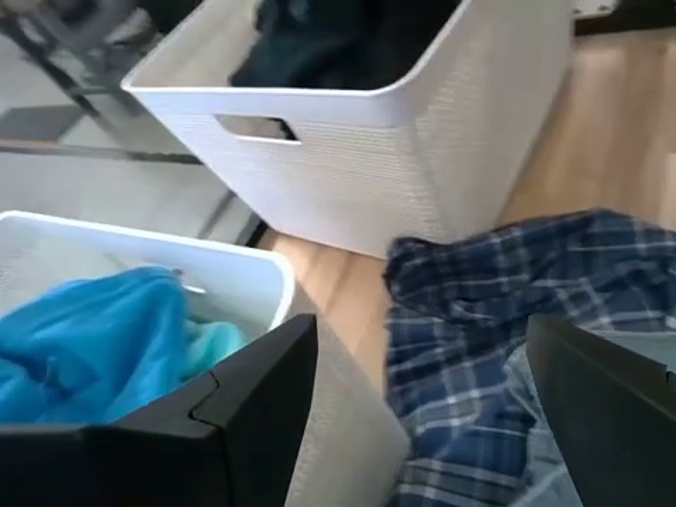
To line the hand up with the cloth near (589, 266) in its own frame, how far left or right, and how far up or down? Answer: 5.6 inches right, 2.8 inches down
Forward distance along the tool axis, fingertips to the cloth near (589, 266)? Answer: 9.0 inches
